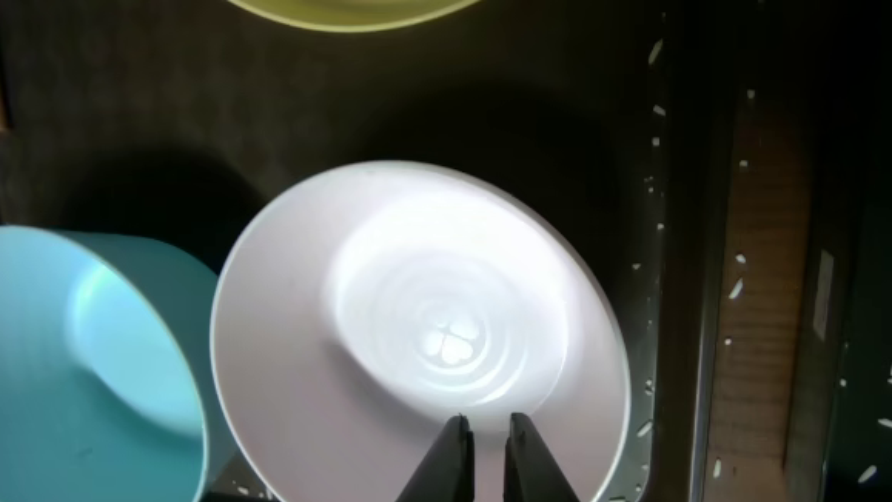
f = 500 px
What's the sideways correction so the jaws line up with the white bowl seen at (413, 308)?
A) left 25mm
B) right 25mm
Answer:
A
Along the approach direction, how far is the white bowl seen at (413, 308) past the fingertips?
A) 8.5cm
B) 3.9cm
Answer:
A
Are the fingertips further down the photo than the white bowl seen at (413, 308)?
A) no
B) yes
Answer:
B
